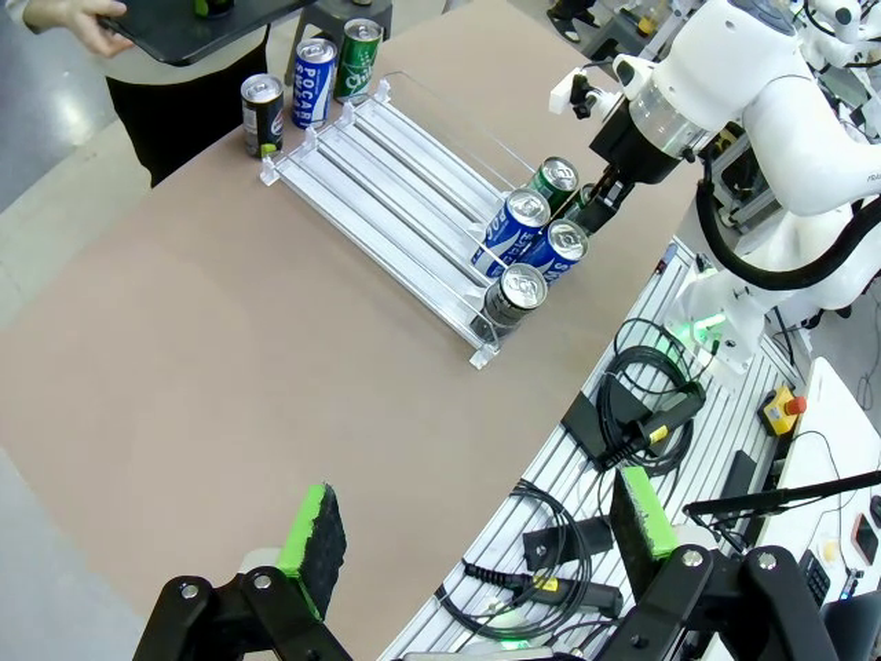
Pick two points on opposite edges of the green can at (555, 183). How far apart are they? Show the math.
True size ≈ 4.9 cm
Opposite edges: (538, 169), (570, 196)
Apparent size = √((570 - 538)² + (196 - 169)²) = 42 px
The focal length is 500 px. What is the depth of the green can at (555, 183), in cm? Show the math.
Depth = focal length × true size / apparent size = 500 × 4.9 / 42 = 58.3 cm
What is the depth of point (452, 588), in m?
0.646
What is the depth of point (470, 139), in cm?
72.8
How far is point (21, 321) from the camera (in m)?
0.460
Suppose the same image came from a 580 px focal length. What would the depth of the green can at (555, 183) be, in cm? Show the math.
Depth = focal length × true size / apparent size = 580 × 4.9 / 42 = 67.7 cm
